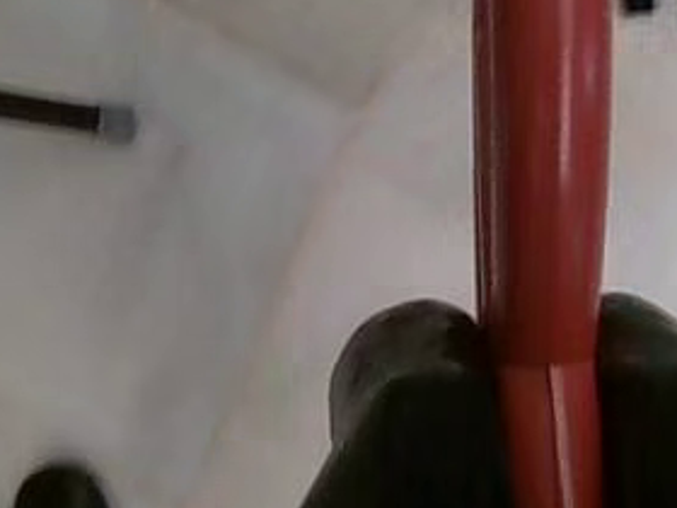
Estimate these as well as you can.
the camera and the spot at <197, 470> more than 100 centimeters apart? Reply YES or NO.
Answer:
NO
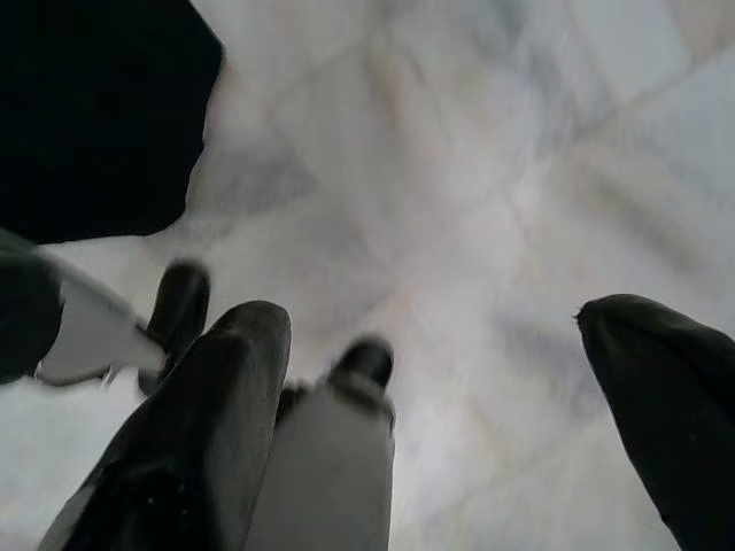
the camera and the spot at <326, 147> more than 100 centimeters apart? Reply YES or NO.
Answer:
NO
